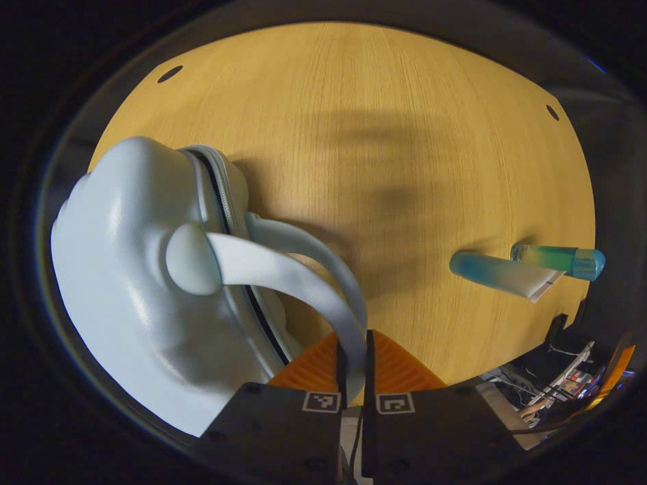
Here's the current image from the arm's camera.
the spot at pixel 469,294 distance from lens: 22.2cm
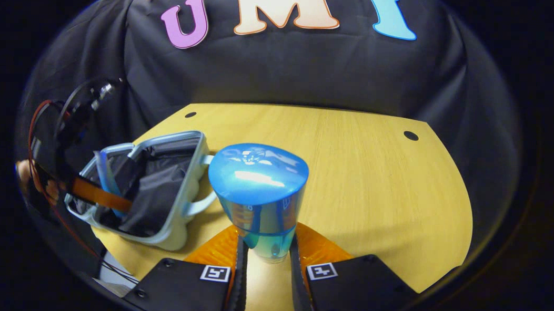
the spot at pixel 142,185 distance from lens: 31.5cm
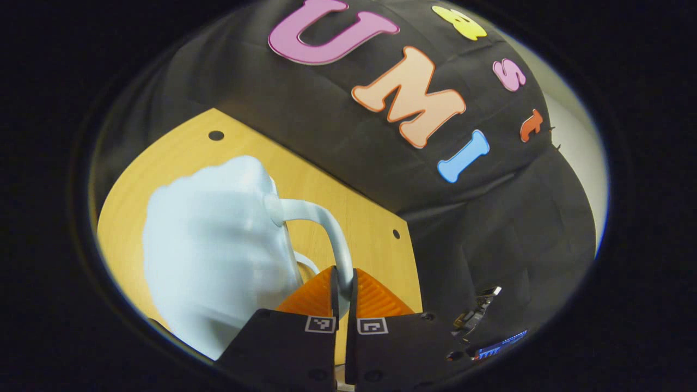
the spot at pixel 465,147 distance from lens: 56.8cm
